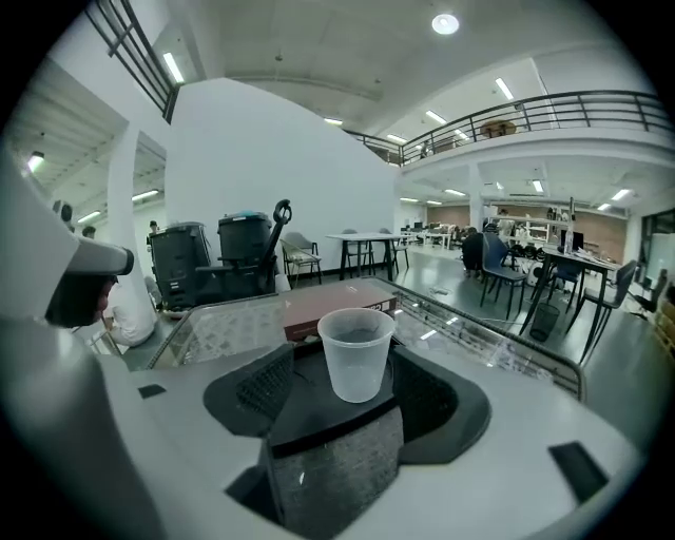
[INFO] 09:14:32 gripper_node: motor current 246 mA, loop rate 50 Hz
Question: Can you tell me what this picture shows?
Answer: A fisheye view from a gripper shows a translucent plastic cup in front of a reddish-brown box on a table, in a large open workspace with chairs, tables and a railed upper level.

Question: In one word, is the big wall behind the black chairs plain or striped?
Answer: Plain

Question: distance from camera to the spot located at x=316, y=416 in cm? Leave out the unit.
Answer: 15.5

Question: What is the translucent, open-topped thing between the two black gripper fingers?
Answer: A plastic cup

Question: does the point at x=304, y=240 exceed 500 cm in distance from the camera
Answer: No.

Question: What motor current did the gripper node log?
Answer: The gripper node logged a motor current of 246 mA.

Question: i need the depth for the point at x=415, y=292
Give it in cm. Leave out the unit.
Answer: 43.4

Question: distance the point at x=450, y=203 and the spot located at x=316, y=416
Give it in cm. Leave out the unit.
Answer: 775.5

